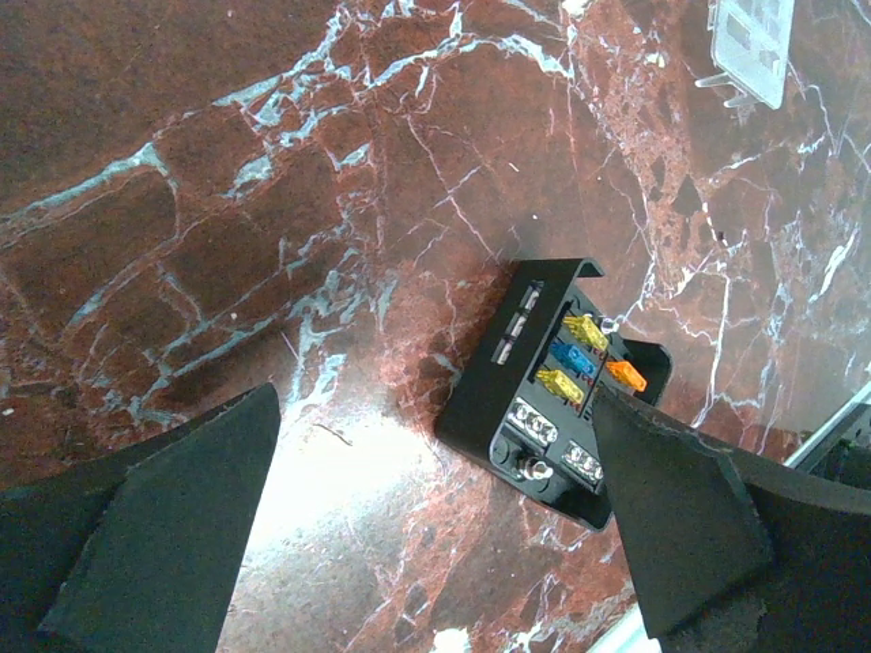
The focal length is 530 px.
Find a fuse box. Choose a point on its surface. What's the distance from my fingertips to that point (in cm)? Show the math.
Where the fingertips would meet: at (414, 392), depth ≈ 15.0 cm
Fuse box: at (519, 411), depth ≈ 19.6 cm
Forward = object depth - fingertip depth = 19.6 - 15.0 = 4.6 cm
Right of the fingertips ≈ 3.6 cm
Down from the fingertips ≈ 1.3 cm
Distance = sqrt(forward^2 + right^2 + down^2) = sqrt(4.6^2 + 3.6^2 + 1.3^2) = 6.0 cm
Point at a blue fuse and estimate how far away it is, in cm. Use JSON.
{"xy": [564, 353], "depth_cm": 20.4}
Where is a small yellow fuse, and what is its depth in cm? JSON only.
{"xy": [581, 327], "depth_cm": 20.7}
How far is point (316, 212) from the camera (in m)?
0.172
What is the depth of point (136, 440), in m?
0.146
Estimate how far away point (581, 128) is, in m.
0.244
